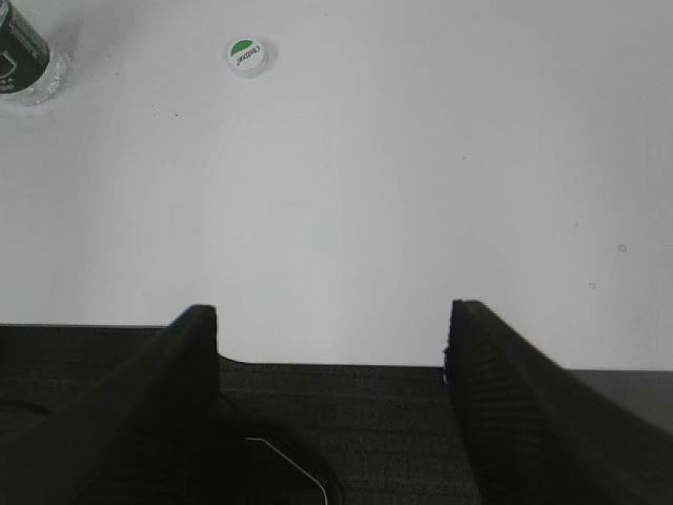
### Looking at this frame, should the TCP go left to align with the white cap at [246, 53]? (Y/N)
Y

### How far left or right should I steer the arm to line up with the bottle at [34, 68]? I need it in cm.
Left: 21.6 cm

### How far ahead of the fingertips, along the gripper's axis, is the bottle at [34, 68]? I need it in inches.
~12.1 in

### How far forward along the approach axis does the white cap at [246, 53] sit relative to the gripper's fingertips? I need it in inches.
~13.9 in

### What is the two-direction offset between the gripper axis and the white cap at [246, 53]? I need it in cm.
Left: 6.5 cm, then up: 3.1 cm

